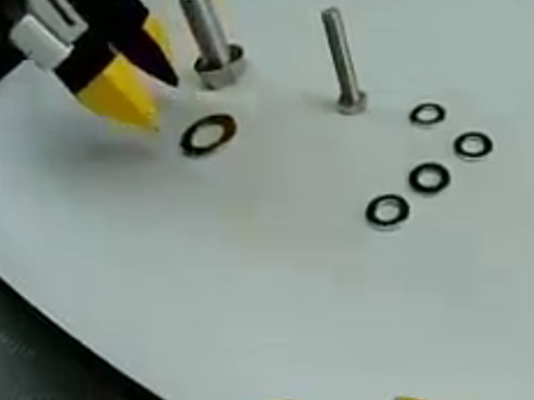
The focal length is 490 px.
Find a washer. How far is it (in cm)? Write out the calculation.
Pixel: (218, 121)
Opposite edges: (184, 150), (232, 118)
Apparent span = sqrt((232 - 184)**2 + (150 - 118)**2) = 58 px
True span ~ 3.5 cm
Depth = focal length * true span / apparent span = 490 * 3.5 / 58 = 29.6 cm
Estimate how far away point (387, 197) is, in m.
0.223
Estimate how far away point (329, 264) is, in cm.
20.6
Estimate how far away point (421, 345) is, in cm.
17.1
